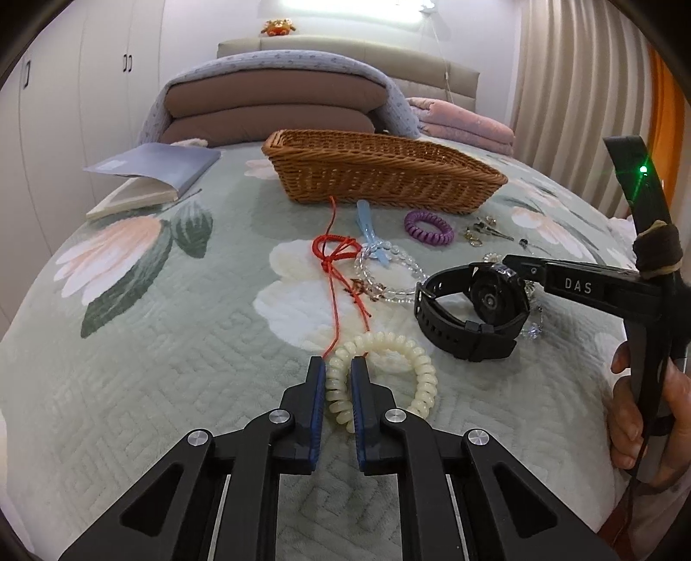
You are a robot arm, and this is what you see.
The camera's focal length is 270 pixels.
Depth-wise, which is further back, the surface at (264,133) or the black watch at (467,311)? My answer is the surface at (264,133).
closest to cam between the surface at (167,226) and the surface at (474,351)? The surface at (474,351) is closer to the camera.
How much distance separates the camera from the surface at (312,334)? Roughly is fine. 6 inches, roughly.
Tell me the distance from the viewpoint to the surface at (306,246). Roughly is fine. Approximately 8 inches.
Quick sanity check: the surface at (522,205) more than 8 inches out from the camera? yes
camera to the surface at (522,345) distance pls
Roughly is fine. Close to 6 inches.
